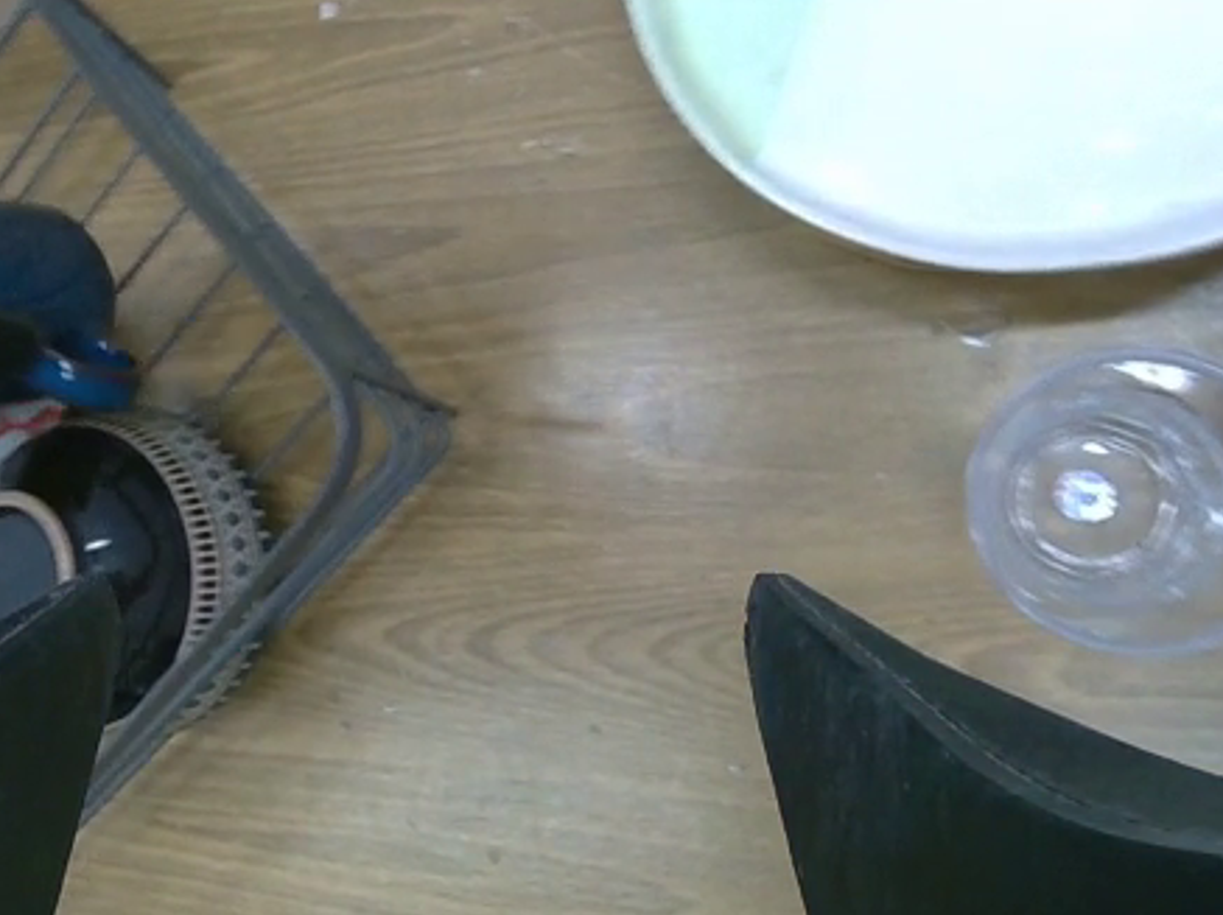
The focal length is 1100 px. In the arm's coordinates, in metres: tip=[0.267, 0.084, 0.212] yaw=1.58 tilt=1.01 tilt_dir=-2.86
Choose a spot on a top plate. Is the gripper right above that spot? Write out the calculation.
Top plate: at (1008, 23)
Where the gripper would land: (719, 568)
Offset right in the picture ~ 0.083 m
Offset up in the picture ~ 0.127 m
Picture right, in the arm's axes = (cos(yaw), sin(yaw)) = (cos(1.58), sin(1.58)) = (-0.009, 1.000)
Picture up, in the arm's axes = (-sin(yaw), cos(yaw)) = (-1.000, -0.009)
Move = offset right * picture right + offset up * picture up = 0.083 * (-0.009, 1.000) + 0.127 * (-1.000, -0.009) = (-0.128, 0.082) m
Target = tip + move = (0.267, 0.084) + (-0.128, 0.082) = (0.139, 0.166) m
Distance to move = sqrt((-0.128)**2 + 0.082**2) = 0.152 m
Lined up (within 0.02 m)? 0.152 >= 0.02, so no
